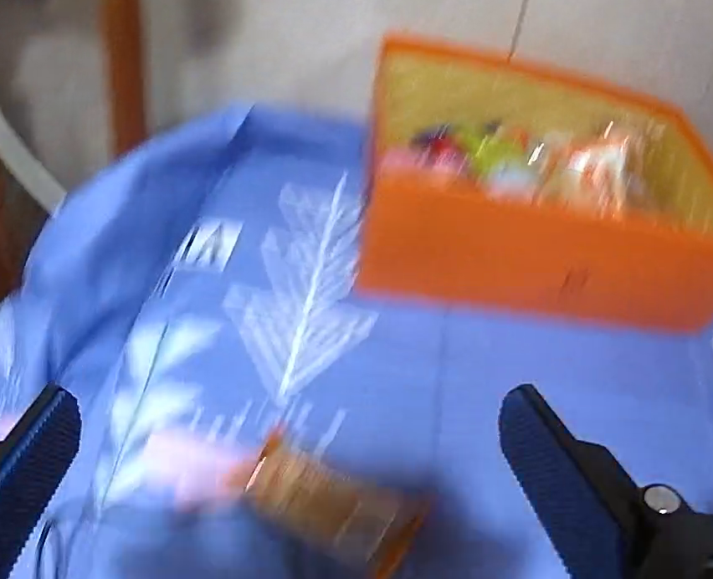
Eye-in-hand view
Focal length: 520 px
further back: pixel (307, 315) or pixel (253, 443) ... pixel (307, 315)
proximity winner pixel (186, 86) vs pixel (298, 317) ... pixel (298, 317)
pixel (238, 73) distance to camera (cm) ... 48
estimated depth of pixel (146, 387) (cm) ... 33
pixel (618, 147) depth from viewpoint (cm) ... 40
